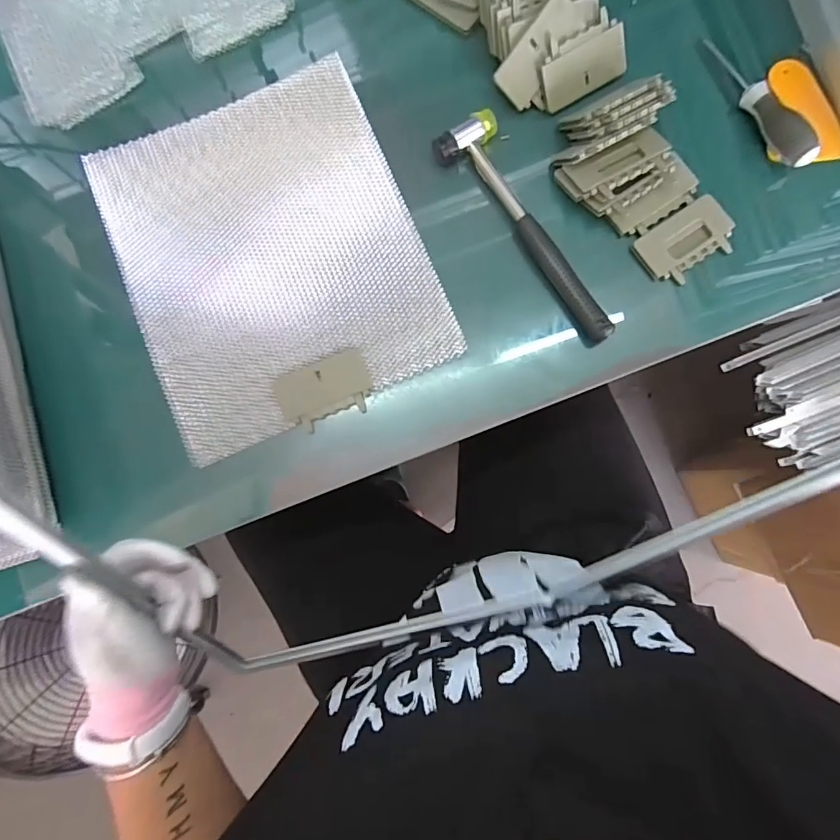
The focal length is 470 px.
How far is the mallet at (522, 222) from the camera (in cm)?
44.2
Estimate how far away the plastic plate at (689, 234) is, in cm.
43.3
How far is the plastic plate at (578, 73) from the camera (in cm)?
44.4
